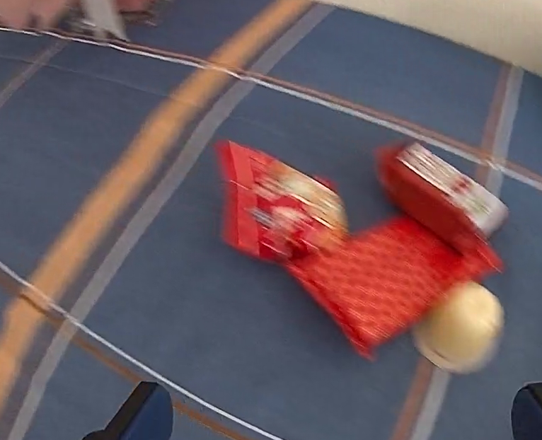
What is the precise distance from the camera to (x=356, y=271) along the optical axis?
225 mm

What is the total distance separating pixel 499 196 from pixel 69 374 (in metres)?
0.297

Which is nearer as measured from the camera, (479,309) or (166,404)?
(166,404)

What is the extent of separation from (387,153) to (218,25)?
9.48 inches

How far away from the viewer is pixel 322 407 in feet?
0.671

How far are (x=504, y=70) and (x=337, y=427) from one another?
0.348 m

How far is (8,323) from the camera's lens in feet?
0.777

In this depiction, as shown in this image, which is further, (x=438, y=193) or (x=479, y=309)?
(x=438, y=193)

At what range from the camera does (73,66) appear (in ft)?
1.240

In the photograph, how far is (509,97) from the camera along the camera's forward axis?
330 millimetres

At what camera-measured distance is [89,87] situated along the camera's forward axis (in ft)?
1.168

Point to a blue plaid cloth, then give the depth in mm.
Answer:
[72, 346], 228 mm

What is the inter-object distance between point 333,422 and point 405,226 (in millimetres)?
119

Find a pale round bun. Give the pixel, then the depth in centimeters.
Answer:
(461, 329), 19.5 centimeters

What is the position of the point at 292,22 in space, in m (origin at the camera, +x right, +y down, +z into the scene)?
(0.015, -0.193, 0.393)

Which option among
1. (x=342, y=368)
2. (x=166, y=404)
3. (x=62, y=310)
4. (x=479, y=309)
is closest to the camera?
(x=166, y=404)

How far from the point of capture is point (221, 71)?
0.351 meters

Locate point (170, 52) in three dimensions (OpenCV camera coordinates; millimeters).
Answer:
(-95, -154, 374)

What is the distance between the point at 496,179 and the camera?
27.7 cm
